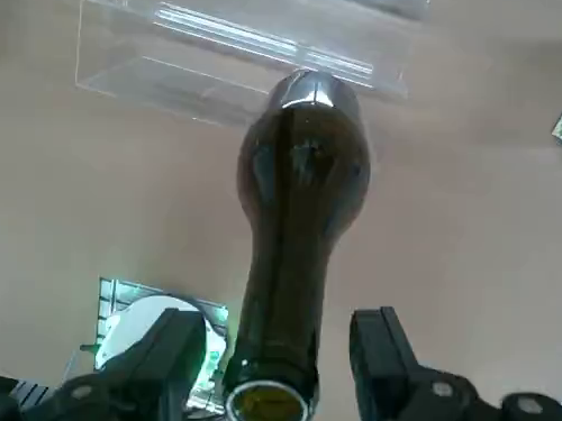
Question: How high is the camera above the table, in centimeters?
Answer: The camera is at 52.8 cm.

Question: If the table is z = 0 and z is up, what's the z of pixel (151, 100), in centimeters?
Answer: It's 0.0 cm up.

